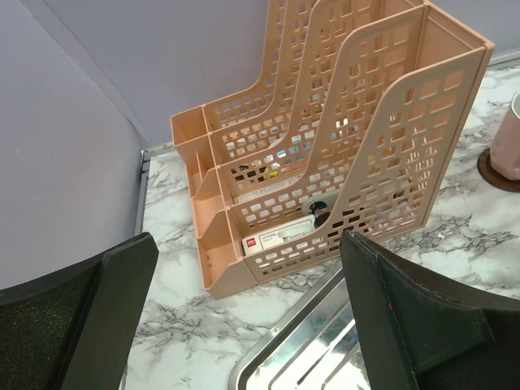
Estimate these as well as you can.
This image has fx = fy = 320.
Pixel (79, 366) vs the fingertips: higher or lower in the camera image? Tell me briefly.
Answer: In the camera image, pixel (79, 366) appears lower than the fingertips.
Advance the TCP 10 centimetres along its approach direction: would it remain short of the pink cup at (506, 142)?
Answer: yes
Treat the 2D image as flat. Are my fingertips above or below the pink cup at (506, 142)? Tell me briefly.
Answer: The fingertips appear below the pink cup at (506, 142) in the 2D image.
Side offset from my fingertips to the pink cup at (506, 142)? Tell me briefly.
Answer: From here, 32.8 centimetres to the right.
